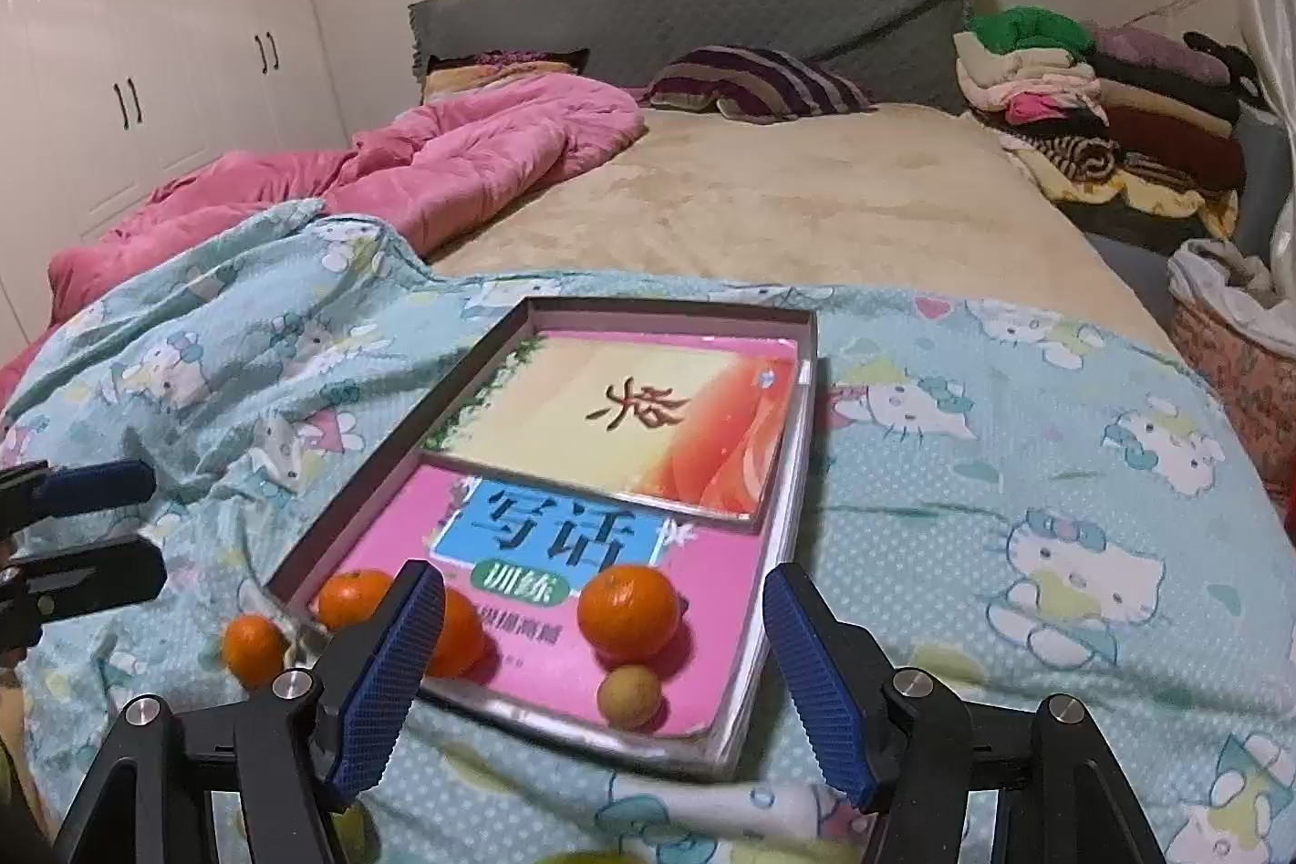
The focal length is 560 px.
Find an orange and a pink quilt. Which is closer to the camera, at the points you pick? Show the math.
Orange: at (631, 603), depth ≈ 19.9 cm
Pink quilt: at (444, 166), depth ≈ 73.1 cm
Depths: 19.9 < 73.1
Closer: orange
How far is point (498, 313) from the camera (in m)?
0.490
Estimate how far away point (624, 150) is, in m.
1.057
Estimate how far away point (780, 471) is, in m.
0.276
